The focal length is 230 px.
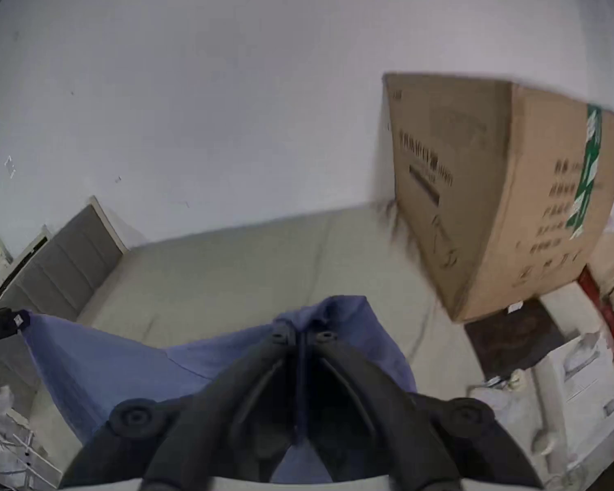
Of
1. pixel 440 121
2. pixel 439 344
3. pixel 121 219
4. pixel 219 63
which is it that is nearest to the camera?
pixel 440 121

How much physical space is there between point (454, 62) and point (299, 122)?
647 mm

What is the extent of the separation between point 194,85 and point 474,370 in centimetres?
117.6

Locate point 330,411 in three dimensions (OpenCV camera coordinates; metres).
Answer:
(0.010, 0.066, 0.077)

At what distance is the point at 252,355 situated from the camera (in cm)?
8.4

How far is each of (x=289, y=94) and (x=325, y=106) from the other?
0.432 ft

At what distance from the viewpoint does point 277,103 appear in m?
0.706

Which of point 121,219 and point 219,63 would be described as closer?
point 219,63

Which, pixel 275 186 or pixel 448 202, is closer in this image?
pixel 448 202

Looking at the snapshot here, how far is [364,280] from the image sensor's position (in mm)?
635

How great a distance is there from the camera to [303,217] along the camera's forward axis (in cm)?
96.4

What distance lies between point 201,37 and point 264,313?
941 mm

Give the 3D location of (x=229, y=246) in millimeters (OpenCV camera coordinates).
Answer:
(-316, 5, 911)

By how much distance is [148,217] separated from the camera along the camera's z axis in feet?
3.332

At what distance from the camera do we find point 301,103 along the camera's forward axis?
2.312 ft

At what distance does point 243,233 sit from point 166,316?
1.507ft

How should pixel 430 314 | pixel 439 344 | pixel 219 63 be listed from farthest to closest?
pixel 219 63 → pixel 430 314 → pixel 439 344

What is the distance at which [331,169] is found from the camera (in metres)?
0.862

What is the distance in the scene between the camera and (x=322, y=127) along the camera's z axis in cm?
76.1

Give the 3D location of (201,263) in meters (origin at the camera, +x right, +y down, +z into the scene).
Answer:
(-0.415, 0.075, 0.854)

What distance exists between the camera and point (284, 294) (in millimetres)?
654

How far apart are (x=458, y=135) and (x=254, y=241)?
0.769 meters

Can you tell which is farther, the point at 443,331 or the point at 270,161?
the point at 270,161
